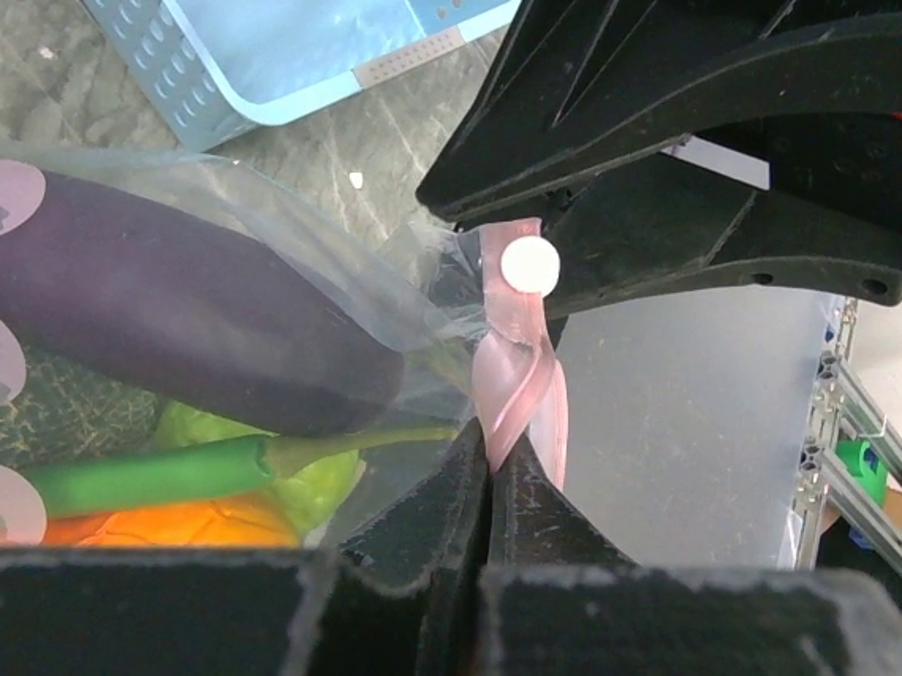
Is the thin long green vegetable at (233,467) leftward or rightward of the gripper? Left.
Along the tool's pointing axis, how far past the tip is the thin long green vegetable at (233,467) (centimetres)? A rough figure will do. 4 centimetres.
